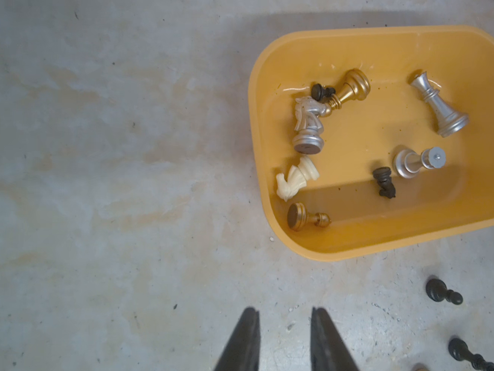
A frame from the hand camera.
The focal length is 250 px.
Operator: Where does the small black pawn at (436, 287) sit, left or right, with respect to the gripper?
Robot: Right.
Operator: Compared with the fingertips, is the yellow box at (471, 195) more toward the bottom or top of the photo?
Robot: Top.
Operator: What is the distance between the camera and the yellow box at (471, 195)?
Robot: 0.257 meters.
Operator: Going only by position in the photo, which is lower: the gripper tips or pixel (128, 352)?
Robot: Pixel (128, 352).
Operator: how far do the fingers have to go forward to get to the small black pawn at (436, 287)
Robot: 0.114 meters.
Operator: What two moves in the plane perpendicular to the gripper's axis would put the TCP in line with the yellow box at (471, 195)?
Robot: Right 0.198 meters, down 0.049 meters.
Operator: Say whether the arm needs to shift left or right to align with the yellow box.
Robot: Right.
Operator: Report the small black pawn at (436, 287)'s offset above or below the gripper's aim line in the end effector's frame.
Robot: Down 0.124 meters.
